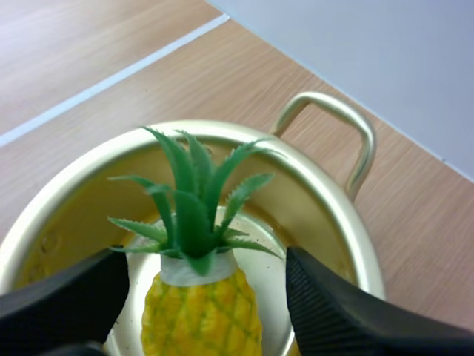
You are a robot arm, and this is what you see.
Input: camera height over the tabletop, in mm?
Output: 193
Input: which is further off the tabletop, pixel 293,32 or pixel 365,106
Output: pixel 293,32
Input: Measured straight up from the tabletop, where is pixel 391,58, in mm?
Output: 36
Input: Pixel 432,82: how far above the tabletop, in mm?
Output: 36
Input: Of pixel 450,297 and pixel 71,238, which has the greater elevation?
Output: pixel 71,238
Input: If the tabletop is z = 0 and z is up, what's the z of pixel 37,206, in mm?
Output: 70
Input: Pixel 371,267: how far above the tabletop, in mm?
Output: 75
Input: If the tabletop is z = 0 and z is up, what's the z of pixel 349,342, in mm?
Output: 122
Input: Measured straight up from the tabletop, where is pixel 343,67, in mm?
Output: 16
